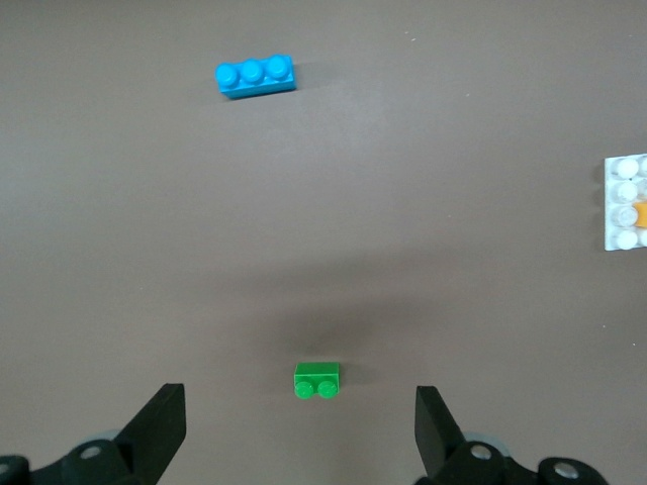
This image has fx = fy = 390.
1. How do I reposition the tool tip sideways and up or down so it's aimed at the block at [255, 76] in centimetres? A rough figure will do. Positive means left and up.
(8, 24)
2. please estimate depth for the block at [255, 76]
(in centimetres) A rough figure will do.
48
